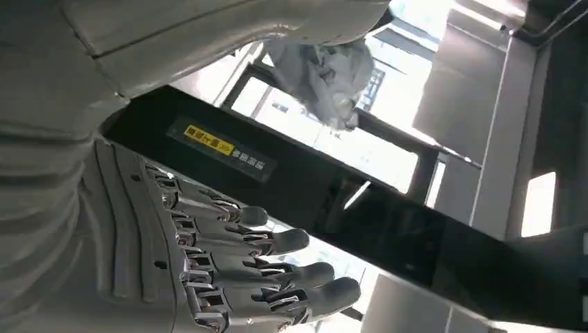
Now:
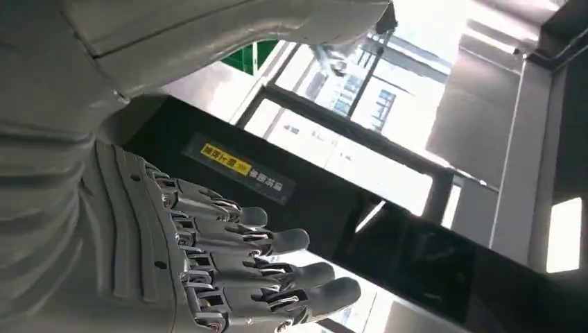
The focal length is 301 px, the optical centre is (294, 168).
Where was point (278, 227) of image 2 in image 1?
[261, 204]
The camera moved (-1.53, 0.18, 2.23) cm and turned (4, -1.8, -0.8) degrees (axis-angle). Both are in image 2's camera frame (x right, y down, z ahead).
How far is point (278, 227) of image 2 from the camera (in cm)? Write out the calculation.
Match in image 1: (261, 204)
Lens distortion: small
With the camera's turn undone = (261, 204) rotated by (-4, 1.8, 0.8) degrees = (270, 225)
Disparity in x = 270 - 278 = -8 px, too small to triangulate
Estimated depth: about 48.9 cm
